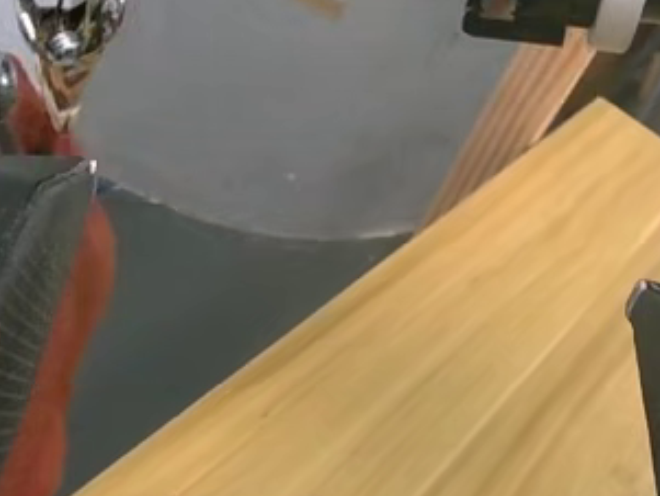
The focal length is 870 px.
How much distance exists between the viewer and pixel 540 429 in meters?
0.407

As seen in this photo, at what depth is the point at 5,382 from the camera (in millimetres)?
75

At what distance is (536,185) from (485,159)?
3.5 cm

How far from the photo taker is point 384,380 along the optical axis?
0.405 m

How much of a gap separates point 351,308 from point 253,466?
9.9 cm

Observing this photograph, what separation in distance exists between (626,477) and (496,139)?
0.216 m

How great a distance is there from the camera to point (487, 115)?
532mm

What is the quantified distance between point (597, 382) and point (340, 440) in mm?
141

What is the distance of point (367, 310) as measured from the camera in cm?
42.6

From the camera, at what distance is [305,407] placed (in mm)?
383

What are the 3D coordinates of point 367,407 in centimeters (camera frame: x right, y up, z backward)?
(1.6, -7.1, -39.4)

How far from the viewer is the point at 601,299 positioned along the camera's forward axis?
480 mm

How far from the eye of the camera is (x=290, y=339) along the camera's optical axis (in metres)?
0.402

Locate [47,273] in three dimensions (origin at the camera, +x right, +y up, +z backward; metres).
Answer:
(-0.028, -0.002, -0.085)

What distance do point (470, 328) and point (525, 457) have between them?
71 millimetres

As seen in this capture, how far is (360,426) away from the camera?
15.24 inches

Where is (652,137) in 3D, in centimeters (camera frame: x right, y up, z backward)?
(22.7, 7.8, -60.9)
